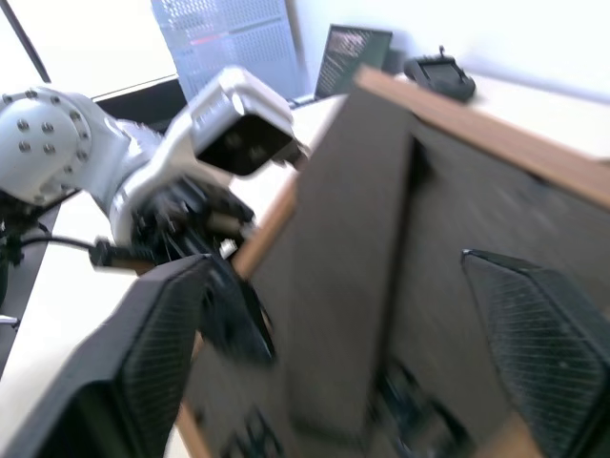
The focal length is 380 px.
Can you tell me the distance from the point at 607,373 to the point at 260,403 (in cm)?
12.6

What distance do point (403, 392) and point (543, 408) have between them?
0.203 ft

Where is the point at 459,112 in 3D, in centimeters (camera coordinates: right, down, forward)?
(5.8, -4.2, 13.5)

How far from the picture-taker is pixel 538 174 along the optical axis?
0.380 feet

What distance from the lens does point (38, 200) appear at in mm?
233

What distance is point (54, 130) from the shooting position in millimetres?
212

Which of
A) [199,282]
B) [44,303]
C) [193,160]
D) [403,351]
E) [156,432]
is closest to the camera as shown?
[156,432]

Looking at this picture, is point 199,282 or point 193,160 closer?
point 199,282

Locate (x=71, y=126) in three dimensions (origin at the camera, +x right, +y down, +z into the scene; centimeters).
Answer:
(-13.1, -5.9, 21.4)

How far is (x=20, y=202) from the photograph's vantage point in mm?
233

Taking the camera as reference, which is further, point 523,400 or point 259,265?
point 259,265

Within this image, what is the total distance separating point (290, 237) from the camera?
161 mm

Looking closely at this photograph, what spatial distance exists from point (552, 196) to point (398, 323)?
0.206 feet

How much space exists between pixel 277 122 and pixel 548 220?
0.123m

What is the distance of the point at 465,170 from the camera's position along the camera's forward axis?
129 mm

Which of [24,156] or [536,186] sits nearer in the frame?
[536,186]

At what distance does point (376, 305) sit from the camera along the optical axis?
134 millimetres

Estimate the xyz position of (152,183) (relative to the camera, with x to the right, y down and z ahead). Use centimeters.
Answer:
(-7.6, -2.3, 19.5)

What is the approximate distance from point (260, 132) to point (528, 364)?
0.147 m

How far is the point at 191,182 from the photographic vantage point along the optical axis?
0.196 meters

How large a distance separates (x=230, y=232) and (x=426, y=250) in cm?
11.0

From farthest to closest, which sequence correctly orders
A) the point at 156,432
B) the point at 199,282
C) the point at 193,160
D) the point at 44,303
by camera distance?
the point at 44,303
the point at 193,160
the point at 199,282
the point at 156,432

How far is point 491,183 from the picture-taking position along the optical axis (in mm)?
124
